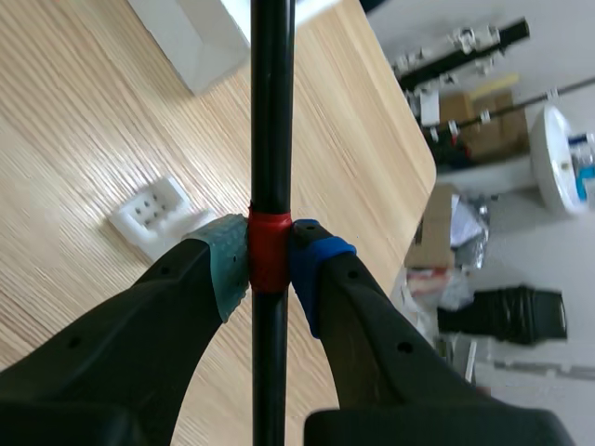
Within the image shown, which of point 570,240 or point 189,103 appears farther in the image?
point 570,240

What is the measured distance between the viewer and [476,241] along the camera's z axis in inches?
63.19

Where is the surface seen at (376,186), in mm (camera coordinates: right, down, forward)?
(100, -47, 496)

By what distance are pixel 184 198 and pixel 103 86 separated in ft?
0.311

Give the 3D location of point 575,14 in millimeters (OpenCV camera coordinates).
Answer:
(1234, -941, 1633)

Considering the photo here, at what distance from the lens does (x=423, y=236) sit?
166.6 cm

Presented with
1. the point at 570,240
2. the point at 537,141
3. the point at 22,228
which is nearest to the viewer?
the point at 22,228

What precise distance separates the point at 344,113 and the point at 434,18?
171.0cm

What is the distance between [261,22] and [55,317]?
21.1cm

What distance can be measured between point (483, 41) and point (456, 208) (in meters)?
0.804

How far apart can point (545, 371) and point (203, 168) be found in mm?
2664

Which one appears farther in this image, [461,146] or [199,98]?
[461,146]

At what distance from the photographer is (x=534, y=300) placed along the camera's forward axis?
1.853 metres

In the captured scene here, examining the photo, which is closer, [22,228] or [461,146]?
[22,228]

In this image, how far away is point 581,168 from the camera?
1.979 m

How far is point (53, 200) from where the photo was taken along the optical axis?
21.9cm

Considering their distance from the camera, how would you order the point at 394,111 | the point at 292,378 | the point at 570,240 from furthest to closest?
the point at 570,240 > the point at 394,111 > the point at 292,378

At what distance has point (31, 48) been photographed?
0.725 ft

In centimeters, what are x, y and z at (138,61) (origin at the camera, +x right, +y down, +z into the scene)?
(-12.4, -12.0, 27.1)

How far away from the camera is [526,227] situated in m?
2.411

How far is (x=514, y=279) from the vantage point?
7.926ft

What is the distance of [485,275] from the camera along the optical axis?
2528 mm

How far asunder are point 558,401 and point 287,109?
2793 millimetres
